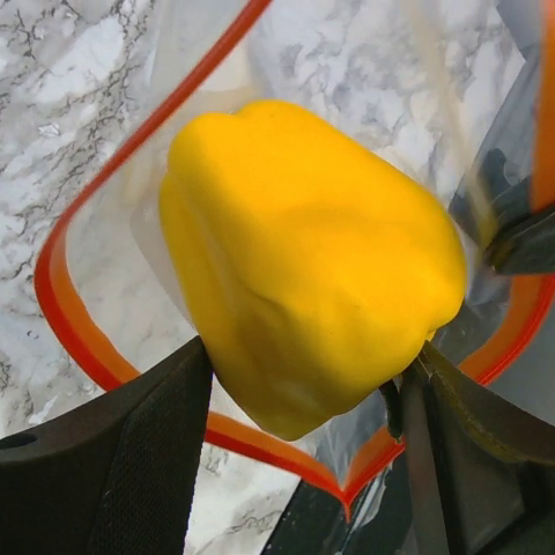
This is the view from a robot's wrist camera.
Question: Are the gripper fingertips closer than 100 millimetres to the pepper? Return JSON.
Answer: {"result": true}

